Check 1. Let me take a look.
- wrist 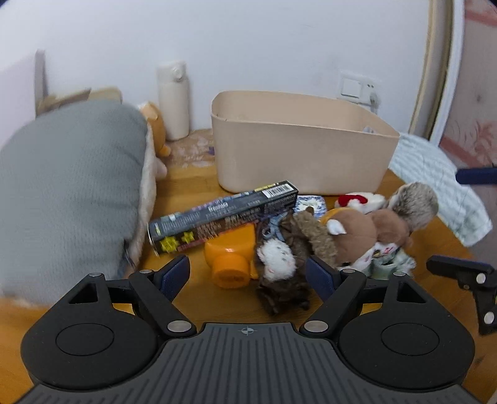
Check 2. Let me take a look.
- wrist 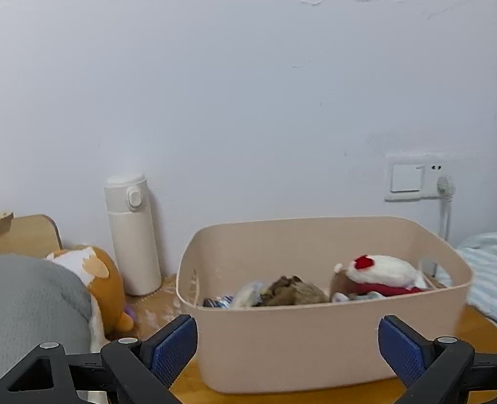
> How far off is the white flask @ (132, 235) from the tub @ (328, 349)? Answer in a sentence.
I'd say 12.7 inches.
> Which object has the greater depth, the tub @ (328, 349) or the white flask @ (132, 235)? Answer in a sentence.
The white flask is more distant.
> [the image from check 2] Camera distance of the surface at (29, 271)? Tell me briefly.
Somewhere near 11.8 inches.
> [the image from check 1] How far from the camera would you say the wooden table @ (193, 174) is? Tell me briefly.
Close to 15.3 inches.
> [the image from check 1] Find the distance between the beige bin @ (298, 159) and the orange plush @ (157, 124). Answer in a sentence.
The distance is about 10.0 inches.
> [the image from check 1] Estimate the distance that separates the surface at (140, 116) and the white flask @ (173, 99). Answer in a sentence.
I get 7.4 inches.
